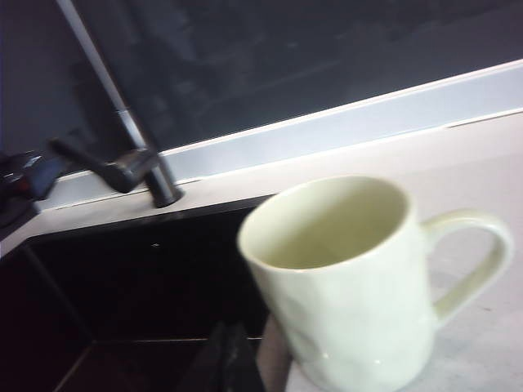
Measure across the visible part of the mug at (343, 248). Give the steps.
Real size ≈ 11.0 cm
Edges: (278, 194), (438, 326)
Apparent size = √((438 − 278)² + (326 − 194)²) = 207 px
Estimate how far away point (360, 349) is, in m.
0.170
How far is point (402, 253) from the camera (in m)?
0.157
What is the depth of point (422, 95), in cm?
45.1
